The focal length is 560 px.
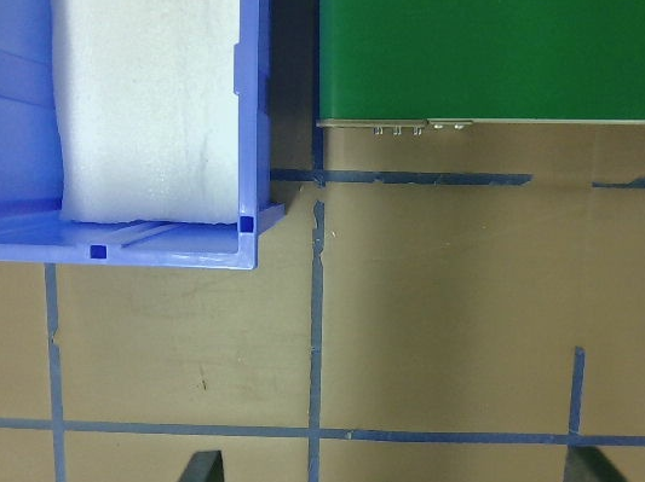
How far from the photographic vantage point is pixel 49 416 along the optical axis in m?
0.53

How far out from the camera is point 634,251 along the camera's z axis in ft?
1.59

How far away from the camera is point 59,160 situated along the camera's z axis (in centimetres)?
47.6

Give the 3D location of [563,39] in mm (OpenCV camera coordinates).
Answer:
(172, -145, 400)

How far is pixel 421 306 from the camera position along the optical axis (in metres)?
0.50

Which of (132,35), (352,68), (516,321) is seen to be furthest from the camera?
(516,321)

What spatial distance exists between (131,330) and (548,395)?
0.39m

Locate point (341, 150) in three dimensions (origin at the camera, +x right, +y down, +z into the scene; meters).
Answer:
(0.017, -0.078, 0.487)

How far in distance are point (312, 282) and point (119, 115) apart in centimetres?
21.1

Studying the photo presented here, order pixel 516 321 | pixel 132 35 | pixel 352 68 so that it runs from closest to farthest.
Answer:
pixel 352 68, pixel 132 35, pixel 516 321

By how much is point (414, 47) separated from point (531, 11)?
87mm

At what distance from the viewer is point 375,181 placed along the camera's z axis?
48.9cm

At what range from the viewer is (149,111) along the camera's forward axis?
460 mm

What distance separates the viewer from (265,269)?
0.50 meters

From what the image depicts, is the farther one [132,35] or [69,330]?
[69,330]

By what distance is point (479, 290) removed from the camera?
496 mm

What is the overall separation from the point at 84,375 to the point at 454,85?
412 millimetres

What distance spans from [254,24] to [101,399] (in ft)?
1.22

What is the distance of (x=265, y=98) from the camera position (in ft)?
1.41

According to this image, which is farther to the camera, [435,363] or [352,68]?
[435,363]

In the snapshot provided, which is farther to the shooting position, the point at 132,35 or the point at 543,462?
the point at 543,462

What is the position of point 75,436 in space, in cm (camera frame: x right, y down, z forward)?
(-23.2, 18.5, 53.3)

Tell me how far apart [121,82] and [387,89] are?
0.21 meters
